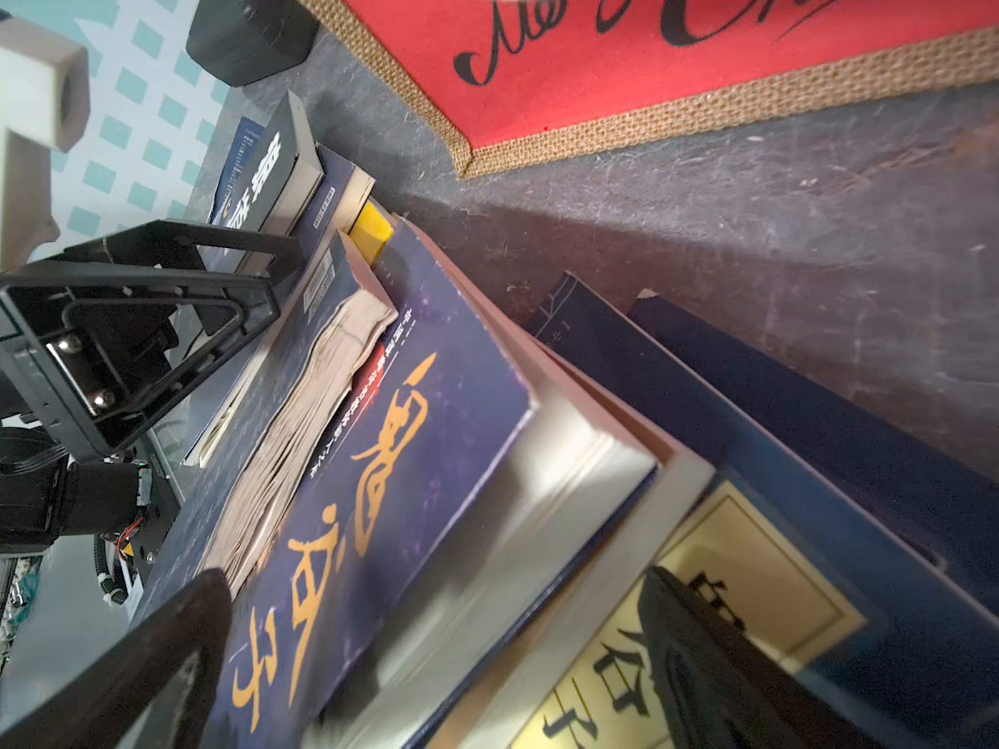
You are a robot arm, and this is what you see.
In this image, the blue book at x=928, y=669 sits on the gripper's right.
